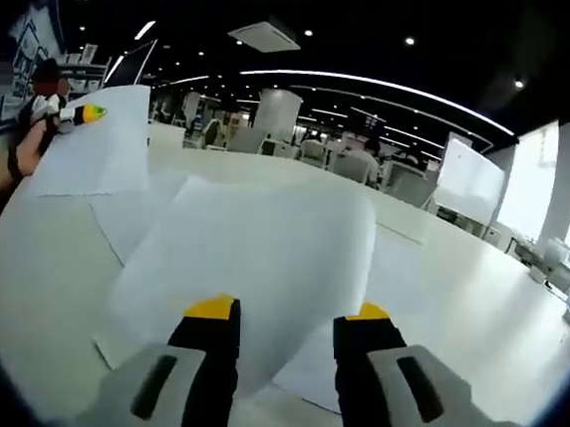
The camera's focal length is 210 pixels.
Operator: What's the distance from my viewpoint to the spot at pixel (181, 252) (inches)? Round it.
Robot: 6 inches
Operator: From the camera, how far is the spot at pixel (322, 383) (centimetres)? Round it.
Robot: 8 centimetres
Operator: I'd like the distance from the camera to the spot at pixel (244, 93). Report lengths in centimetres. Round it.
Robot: 464 centimetres
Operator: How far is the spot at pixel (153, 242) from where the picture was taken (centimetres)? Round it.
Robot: 15 centimetres
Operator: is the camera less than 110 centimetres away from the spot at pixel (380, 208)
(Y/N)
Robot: Y
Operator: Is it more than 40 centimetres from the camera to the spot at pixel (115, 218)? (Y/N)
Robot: N
